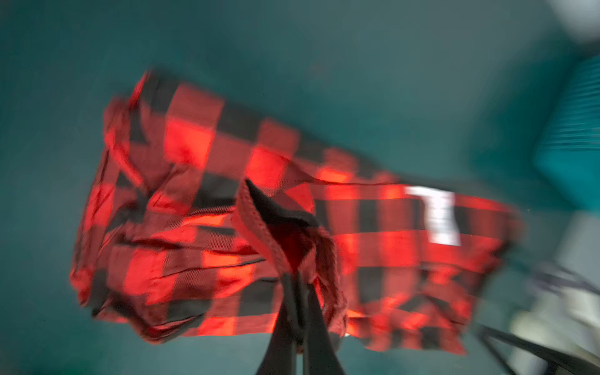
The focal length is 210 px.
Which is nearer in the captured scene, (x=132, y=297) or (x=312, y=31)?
(x=132, y=297)

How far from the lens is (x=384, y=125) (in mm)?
289

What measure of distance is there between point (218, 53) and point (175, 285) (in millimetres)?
227

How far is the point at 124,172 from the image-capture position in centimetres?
19.9

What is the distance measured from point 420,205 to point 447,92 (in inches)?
6.55

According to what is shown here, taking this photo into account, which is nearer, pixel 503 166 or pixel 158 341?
pixel 158 341

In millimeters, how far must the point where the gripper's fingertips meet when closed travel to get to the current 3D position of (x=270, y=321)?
198

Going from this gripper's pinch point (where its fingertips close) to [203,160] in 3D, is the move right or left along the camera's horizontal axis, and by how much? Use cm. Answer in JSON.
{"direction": "left", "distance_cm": 9.4}

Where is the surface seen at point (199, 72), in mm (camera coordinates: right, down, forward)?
(-98, -103, 209)

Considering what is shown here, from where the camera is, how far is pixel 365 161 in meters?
0.286

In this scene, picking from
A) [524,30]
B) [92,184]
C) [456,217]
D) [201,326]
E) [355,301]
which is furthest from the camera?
[524,30]

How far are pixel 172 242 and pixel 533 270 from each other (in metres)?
0.714

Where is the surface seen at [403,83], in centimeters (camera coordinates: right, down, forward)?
(14.5, -12.7, 28.8)

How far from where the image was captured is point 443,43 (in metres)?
0.300

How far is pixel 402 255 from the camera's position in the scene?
0.287 meters

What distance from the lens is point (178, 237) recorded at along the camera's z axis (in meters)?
0.217

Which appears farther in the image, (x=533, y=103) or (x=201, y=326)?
(x=533, y=103)

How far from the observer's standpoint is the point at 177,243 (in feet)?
0.722

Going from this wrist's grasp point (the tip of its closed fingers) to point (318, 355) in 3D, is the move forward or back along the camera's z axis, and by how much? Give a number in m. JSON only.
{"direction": "back", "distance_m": 0.032}

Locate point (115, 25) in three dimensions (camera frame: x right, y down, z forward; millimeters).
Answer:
(-160, -129, 184)

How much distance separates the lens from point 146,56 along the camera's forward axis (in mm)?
194

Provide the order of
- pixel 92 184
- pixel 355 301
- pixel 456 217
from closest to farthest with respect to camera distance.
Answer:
pixel 92 184 → pixel 355 301 → pixel 456 217

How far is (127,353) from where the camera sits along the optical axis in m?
0.233

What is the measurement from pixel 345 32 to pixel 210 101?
0.176 metres

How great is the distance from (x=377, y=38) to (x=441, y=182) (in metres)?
0.229

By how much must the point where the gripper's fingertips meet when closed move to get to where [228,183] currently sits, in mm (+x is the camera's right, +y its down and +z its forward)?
(-73, -50, 132)

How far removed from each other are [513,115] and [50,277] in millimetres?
674
